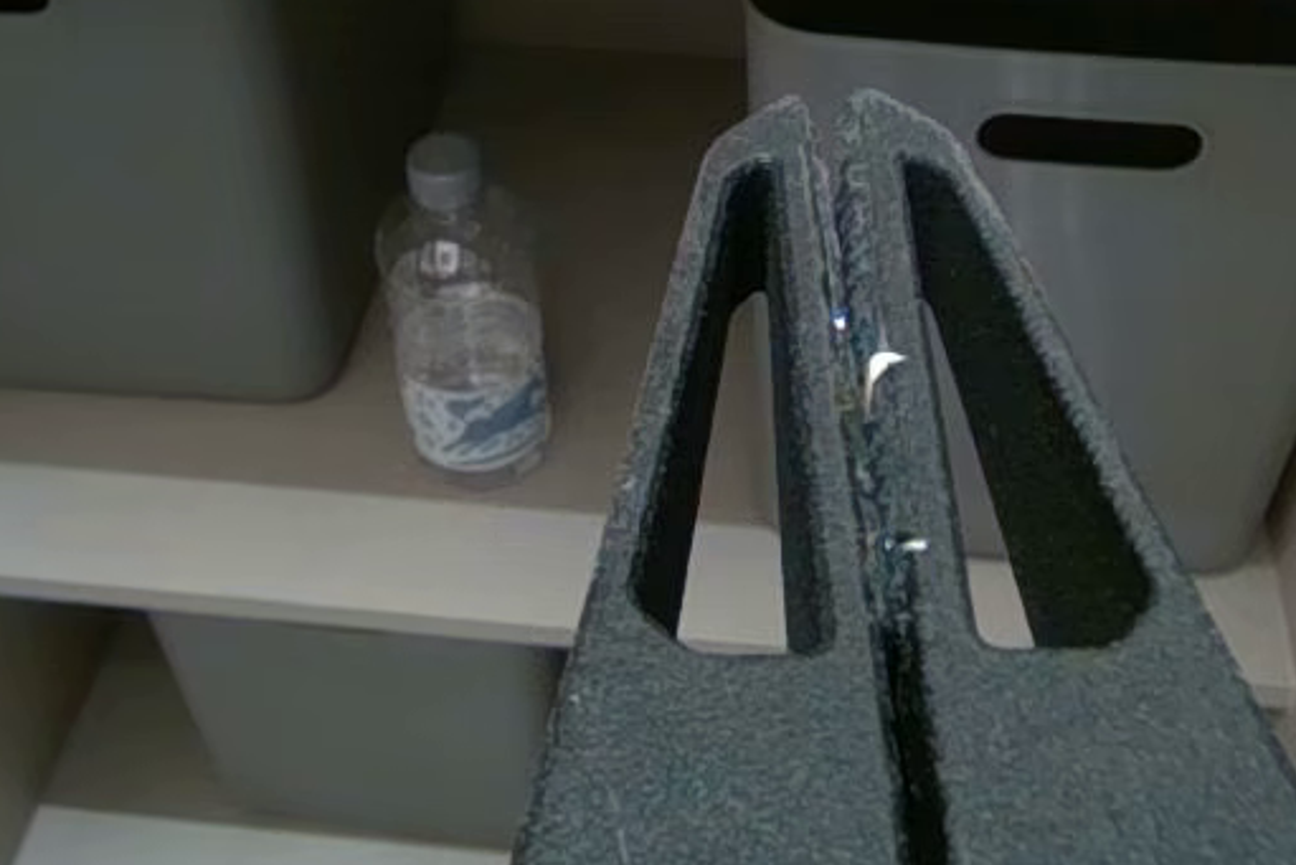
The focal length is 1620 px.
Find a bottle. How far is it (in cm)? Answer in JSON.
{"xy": [455, 229], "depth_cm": 70.3}
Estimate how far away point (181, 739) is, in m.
1.126
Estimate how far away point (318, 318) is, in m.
0.803
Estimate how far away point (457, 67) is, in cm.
103.4
